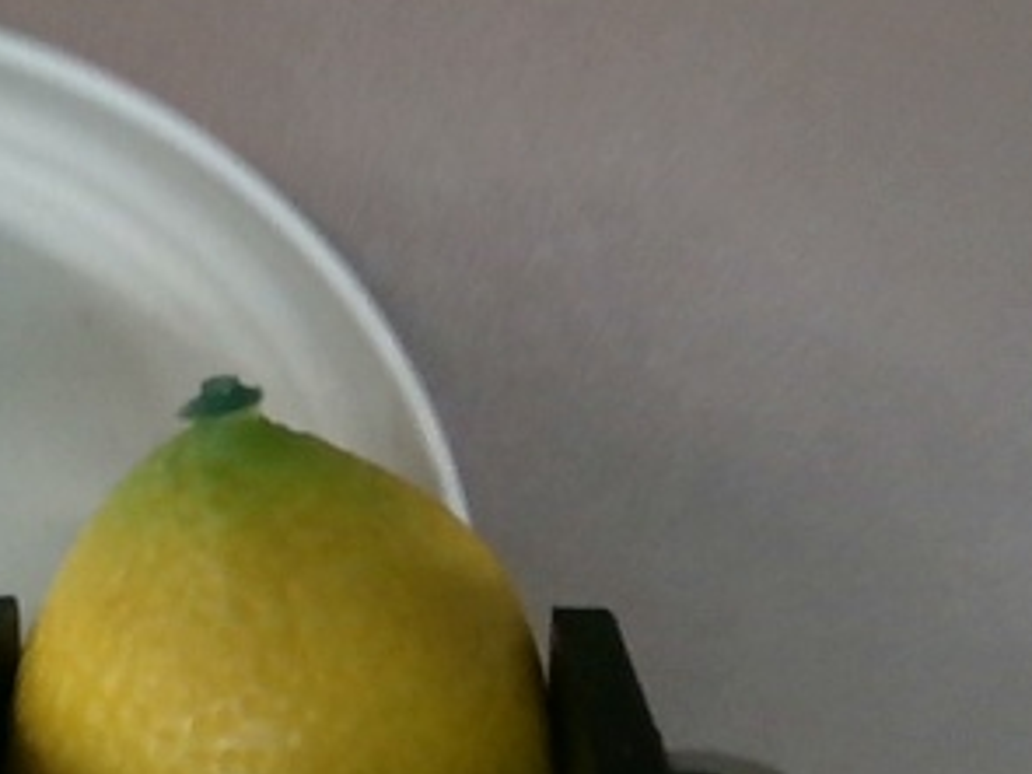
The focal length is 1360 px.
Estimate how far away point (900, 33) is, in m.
0.233
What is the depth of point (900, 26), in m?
0.233
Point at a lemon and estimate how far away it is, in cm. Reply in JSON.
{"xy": [281, 754], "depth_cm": 12.2}
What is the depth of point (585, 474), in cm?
22.7
